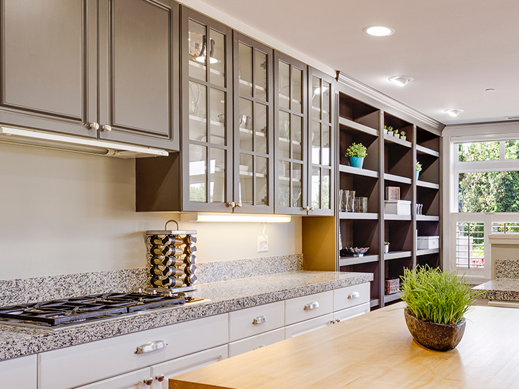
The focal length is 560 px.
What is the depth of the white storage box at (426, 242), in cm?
628.1
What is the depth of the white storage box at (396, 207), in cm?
537.1
